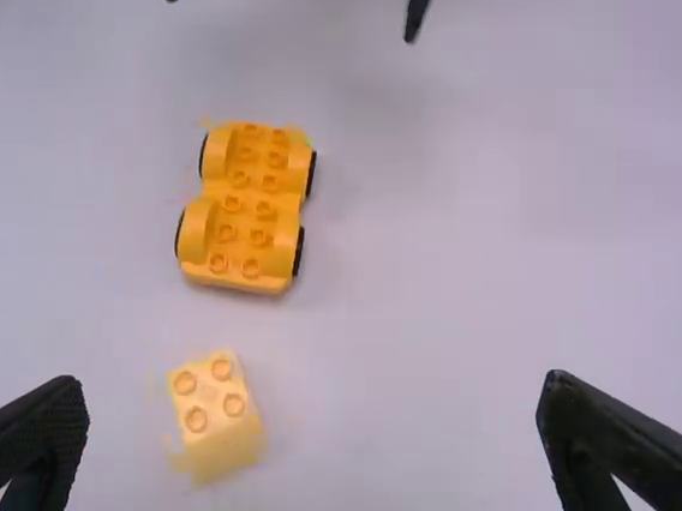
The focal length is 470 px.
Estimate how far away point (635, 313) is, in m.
0.261
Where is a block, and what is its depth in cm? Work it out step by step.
Location: (216, 416)
Edges: (186, 364), (230, 474)
Size in pixels = √((230 - 186)² + (474 - 364)²) = 118 px
True size ≈ 5.0 cm
Depth = focal length × true size / size in pixels = 470 × 5.0 / 118 = 19.9 cm
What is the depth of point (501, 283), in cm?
26.0
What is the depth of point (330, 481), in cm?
20.7
